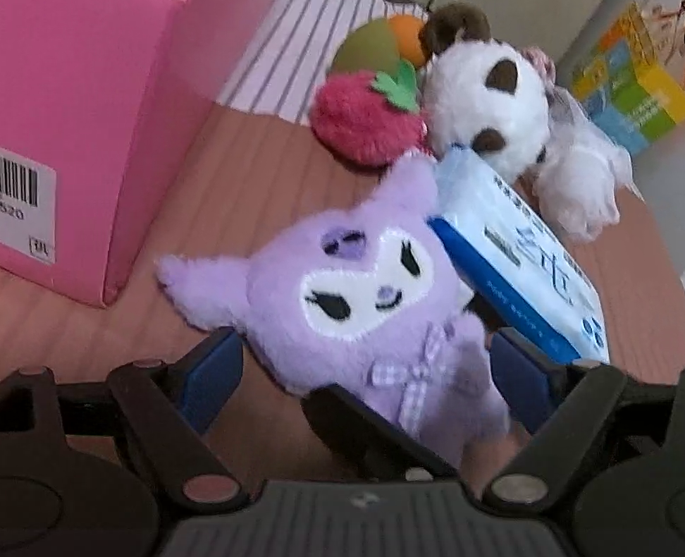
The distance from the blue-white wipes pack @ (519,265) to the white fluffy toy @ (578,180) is 4 in.
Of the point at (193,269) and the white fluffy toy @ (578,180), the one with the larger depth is the white fluffy toy @ (578,180).
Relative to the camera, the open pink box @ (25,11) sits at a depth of 3 in.
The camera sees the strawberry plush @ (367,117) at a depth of 9 in.
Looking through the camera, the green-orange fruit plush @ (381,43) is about 11 in away.
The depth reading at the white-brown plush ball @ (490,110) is 10 in.
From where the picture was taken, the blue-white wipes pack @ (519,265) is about 8 in away.
